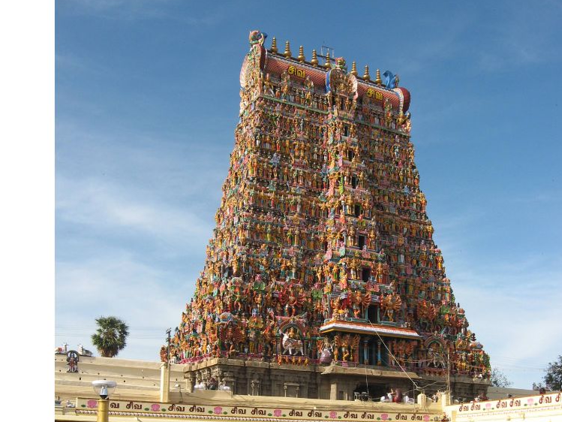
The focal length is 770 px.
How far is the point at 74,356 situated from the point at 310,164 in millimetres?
25239

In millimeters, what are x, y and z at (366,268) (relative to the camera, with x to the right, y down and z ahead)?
(6425, 4314, 57722)

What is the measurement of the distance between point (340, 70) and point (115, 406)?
39.6 m

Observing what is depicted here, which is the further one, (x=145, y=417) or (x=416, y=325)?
(x=416, y=325)

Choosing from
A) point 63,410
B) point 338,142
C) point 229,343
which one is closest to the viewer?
point 63,410

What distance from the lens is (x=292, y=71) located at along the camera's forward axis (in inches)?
2559

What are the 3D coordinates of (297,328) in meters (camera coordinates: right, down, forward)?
(1.17, 8.33, 54.74)

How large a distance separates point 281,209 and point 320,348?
11336mm

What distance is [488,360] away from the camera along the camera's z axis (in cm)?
6145

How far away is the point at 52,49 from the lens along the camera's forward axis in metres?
20.5

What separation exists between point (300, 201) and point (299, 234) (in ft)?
9.59

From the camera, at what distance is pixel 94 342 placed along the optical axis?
6254 cm

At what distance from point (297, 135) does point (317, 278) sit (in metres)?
12.2

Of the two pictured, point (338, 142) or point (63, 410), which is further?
point (338, 142)

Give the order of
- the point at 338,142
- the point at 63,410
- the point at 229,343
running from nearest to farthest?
the point at 63,410, the point at 229,343, the point at 338,142

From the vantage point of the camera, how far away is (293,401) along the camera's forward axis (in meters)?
44.5

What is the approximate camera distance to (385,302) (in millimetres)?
56360

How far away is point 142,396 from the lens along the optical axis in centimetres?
4027

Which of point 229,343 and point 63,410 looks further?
point 229,343

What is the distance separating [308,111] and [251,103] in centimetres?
487

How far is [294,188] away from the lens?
6088 cm

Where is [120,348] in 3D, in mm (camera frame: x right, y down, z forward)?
(-12945, 11111, 62860)

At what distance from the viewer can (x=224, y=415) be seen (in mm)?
36512
